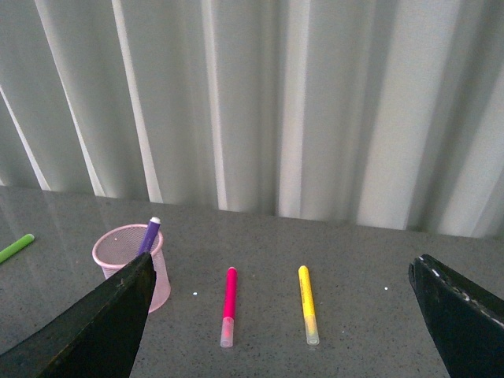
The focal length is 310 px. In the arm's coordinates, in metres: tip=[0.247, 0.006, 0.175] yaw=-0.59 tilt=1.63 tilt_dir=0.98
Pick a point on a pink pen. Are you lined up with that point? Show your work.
Pink pen: pixel (229, 316)
Spot straight below the gripper: below the picture
Error right in the picture: about -0.046 m
Error up in the picture: about 0.225 m
Picture right, in the arm's axes = (cos(yaw), sin(yaw)) = (cos(-0.59), sin(-0.59)) = (0.831, -0.556)
Picture up, in the arm's axes = (-sin(yaw), cos(yaw)) = (0.556, 0.831)
Move = error right * picture right + error up * picture up = -0.046 * (0.831, -0.556) + 0.225 * (0.556, 0.831) = (0.087, 0.213) m
Goal = tip + move = (0.247, 0.006) + (0.087, 0.213) = (0.334, 0.219) m
Distance to move = sqrt(0.087^2 + 0.213^2) = 0.230 m
Lined up (within 0.02 m)? 0.230 >= 0.02, so no
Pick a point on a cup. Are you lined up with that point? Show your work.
Cup: pixel (119, 240)
Spot straight below the gripper: below the picture
Error right in the picture: about -0.200 m
Error up in the picture: about 0.282 m
Picture right, in the arm's axes = (cos(yaw), sin(yaw)) = (cos(-0.59), sin(-0.59)) = (0.831, -0.556)
Picture up, in the arm's axes = (-sin(yaw), cos(yaw)) = (0.556, 0.831)
Move = error right * picture right + error up * picture up = -0.200 * (0.831, -0.556) + 0.282 * (0.556, 0.831) = (-0.009, 0.346) m
Goal = tip + move = (0.247, 0.006) + (-0.009, 0.346) = (0.238, 0.352) m
Distance to move = sqrt((-0.009)^2 + 0.346^2) = 0.346 m
Lined up (within 0.02 m)? 0.346 >= 0.02, so no
